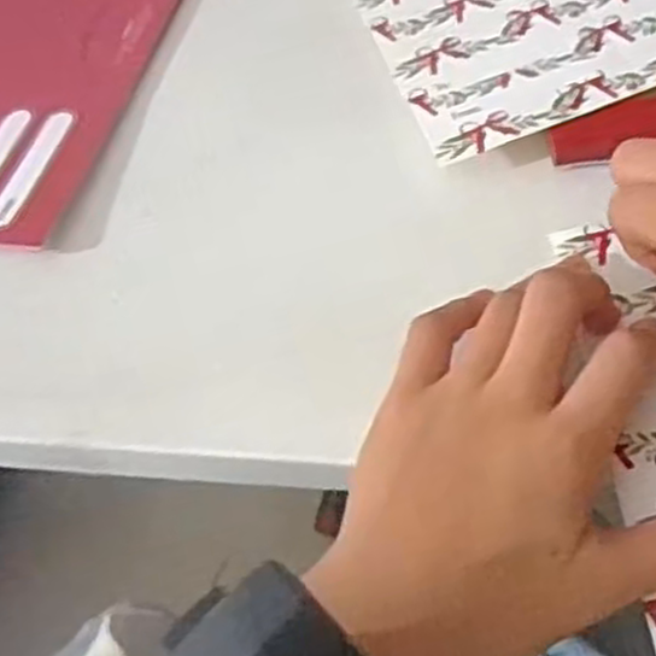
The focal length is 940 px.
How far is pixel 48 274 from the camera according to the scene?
36.3 cm

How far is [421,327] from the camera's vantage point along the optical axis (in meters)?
0.298

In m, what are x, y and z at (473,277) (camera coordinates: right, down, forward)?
(0.053, -0.018, 0.337)

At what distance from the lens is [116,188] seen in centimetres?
38.2

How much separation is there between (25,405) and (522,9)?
251mm

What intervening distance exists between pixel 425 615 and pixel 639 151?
157 mm

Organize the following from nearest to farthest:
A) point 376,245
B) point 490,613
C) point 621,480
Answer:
point 490,613
point 621,480
point 376,245

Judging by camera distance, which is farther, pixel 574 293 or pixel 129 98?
pixel 129 98

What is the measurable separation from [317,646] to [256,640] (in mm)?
14

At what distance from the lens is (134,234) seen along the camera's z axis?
14.60 inches

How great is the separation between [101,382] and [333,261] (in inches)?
3.65

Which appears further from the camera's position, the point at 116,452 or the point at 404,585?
the point at 116,452

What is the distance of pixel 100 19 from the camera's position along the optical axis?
0.434 metres

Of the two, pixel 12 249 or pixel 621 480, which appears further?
pixel 12 249

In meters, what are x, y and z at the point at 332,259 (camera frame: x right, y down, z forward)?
(0.002, -0.026, 0.355)

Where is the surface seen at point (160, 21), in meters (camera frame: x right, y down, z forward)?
(-0.076, -0.141, 0.429)

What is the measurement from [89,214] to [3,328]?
55 millimetres

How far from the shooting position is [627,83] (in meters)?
0.345

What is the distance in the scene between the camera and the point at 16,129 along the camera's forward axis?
0.401 m

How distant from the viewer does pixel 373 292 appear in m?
0.344

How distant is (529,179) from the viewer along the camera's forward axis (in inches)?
13.66

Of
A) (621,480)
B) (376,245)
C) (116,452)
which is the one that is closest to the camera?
(621,480)
